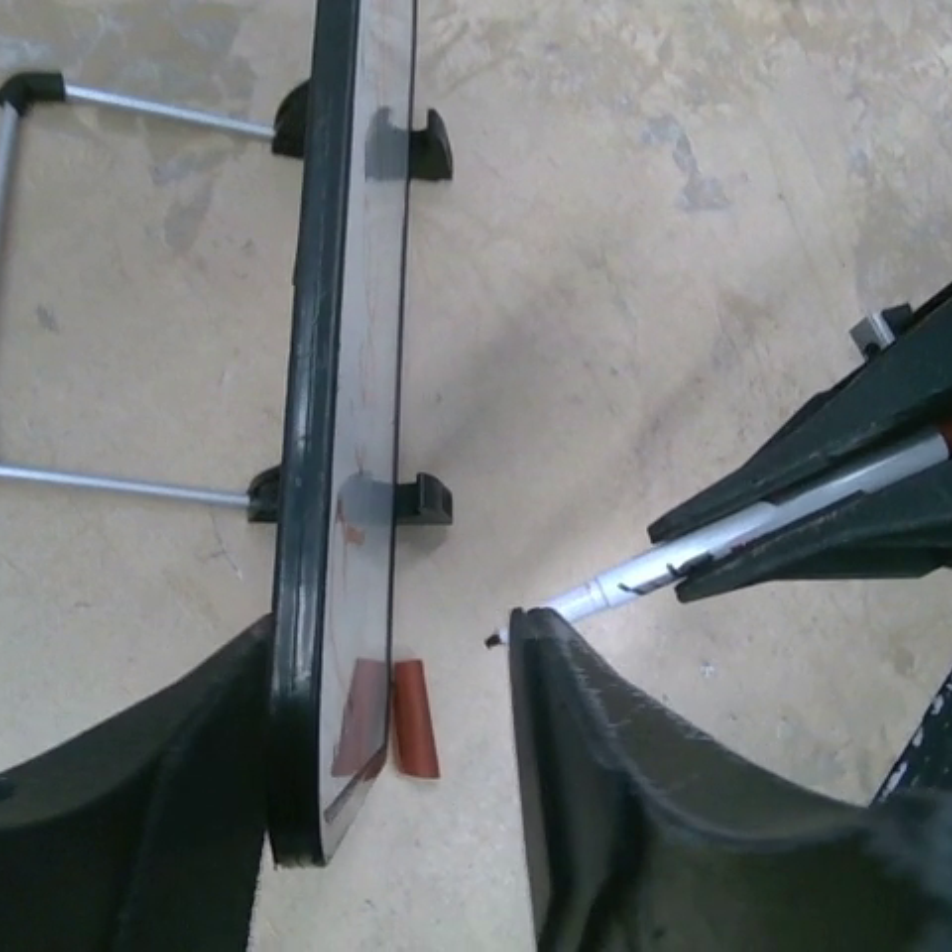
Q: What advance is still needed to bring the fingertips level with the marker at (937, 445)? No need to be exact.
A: Close to 6 centimeters.
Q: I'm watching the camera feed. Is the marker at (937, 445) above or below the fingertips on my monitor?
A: The marker at (937, 445) appears above the fingertips in the image.
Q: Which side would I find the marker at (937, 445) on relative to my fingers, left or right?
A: right
